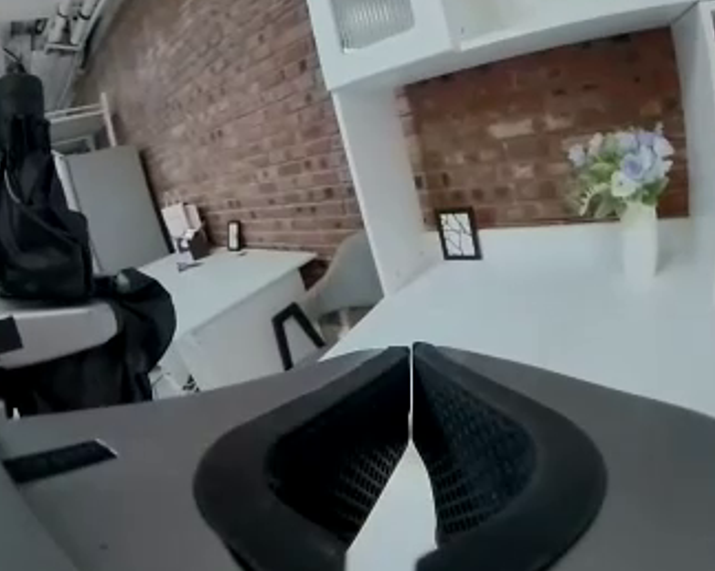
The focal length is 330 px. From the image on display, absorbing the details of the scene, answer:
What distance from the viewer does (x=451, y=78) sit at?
2.379 ft

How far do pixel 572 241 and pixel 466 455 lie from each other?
2.567ft

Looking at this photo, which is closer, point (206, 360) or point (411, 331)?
point (411, 331)

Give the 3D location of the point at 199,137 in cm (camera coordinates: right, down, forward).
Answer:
(-83.3, -69.8, 155.7)

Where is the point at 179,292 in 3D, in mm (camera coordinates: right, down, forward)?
(-722, 54, 1365)

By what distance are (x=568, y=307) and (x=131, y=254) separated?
246.7 centimetres

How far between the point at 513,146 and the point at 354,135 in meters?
0.410

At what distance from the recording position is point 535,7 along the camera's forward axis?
1.528ft

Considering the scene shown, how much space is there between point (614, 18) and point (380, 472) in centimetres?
62.7

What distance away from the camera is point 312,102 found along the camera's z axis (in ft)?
3.422

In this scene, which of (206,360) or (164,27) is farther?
(164,27)

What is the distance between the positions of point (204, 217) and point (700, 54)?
2127mm

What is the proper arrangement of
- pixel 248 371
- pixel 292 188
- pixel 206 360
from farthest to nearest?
pixel 292 188
pixel 248 371
pixel 206 360

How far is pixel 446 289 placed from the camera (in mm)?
784

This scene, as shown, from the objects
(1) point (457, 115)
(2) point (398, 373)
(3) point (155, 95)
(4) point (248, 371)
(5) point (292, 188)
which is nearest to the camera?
(2) point (398, 373)

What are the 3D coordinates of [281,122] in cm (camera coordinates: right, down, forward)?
(-31.0, -59.8, 117.1)

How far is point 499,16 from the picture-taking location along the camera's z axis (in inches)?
20.35

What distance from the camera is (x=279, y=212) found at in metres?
1.427

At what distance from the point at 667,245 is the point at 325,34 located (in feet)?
2.938

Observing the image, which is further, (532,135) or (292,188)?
(292,188)

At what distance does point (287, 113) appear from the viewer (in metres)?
1.131

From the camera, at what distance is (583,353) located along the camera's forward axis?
0.472 meters

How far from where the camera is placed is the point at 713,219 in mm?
359
